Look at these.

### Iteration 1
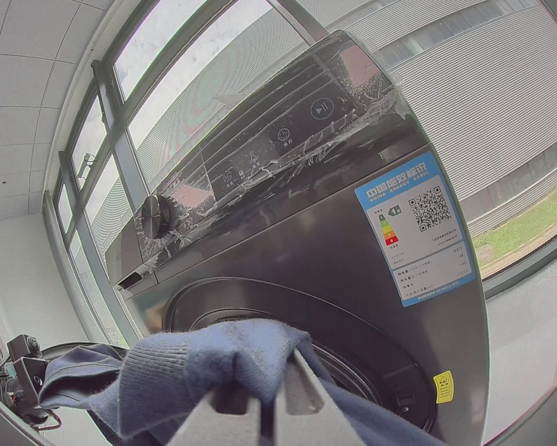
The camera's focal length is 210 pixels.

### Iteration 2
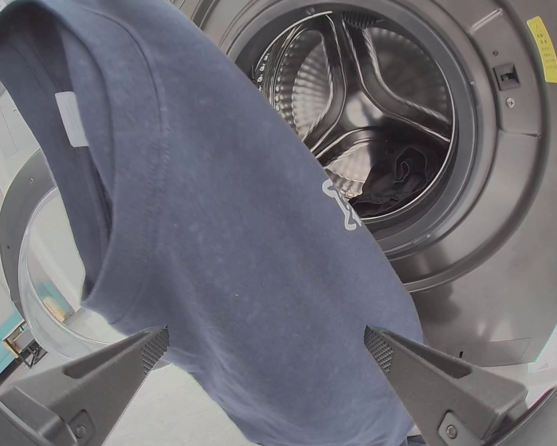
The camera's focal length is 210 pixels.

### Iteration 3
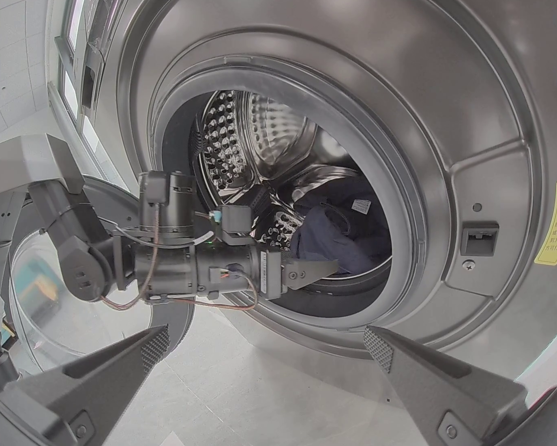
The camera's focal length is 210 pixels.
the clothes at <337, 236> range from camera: 0.326 metres
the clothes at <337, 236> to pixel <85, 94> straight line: 0.469 metres
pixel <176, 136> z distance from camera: 0.217 metres
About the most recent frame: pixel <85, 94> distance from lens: 0.222 metres
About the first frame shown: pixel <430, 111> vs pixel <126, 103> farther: pixel <126, 103>
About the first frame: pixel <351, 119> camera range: 0.141 metres
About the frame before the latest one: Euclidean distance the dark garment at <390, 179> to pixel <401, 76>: 0.236 metres
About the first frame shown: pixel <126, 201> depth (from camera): 1.391 metres
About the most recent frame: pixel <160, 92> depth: 0.163 metres
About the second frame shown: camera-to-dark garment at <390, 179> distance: 0.326 metres
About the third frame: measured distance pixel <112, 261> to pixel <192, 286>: 0.079 metres
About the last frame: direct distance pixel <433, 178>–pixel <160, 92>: 0.228 metres
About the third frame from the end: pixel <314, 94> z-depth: 0.152 metres
